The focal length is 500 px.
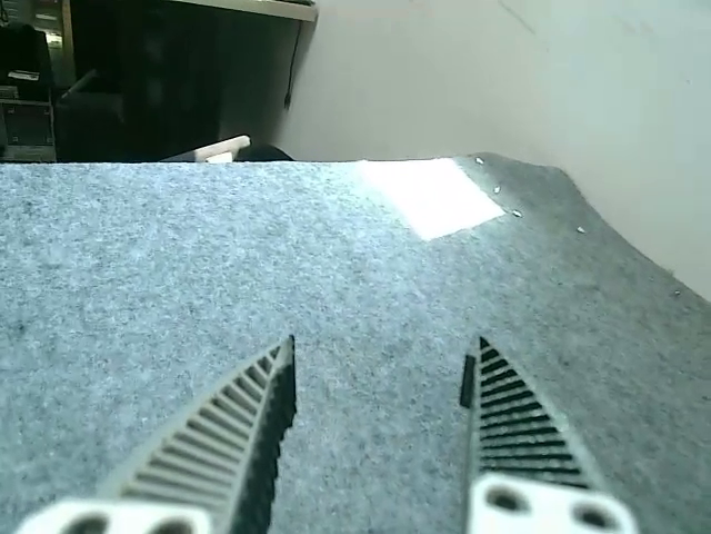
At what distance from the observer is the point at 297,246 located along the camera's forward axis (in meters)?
0.35

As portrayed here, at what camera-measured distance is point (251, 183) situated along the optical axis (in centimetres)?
39.5

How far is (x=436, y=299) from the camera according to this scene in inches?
13.55

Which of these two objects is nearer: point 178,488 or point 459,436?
point 178,488

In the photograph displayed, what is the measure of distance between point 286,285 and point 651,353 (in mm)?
270

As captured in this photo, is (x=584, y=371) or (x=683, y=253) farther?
(x=683, y=253)

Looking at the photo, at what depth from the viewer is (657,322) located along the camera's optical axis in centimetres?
40.3

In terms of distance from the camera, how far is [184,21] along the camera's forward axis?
933mm

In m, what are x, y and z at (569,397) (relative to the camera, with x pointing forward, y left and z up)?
(0.306, -0.131, -0.077)

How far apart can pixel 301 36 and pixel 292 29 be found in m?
0.04

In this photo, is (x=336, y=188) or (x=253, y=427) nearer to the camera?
(x=253, y=427)

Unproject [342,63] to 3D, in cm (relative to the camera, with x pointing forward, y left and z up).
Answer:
(92.7, 2.0, 38.0)

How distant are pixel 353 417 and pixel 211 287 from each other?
11.4 centimetres

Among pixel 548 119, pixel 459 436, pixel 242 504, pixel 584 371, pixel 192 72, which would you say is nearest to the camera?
pixel 242 504

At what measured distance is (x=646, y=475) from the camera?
0.900 feet

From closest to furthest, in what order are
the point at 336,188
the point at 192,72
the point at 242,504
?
the point at 242,504
the point at 336,188
the point at 192,72

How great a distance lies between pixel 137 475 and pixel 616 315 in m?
0.39

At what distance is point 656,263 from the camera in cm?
48.3

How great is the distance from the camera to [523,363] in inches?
12.57

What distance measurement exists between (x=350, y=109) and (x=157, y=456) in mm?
898

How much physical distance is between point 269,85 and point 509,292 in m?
1.01

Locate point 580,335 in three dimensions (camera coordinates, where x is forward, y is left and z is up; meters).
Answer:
(0.360, -0.162, -0.047)

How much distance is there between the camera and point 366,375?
0.28 m
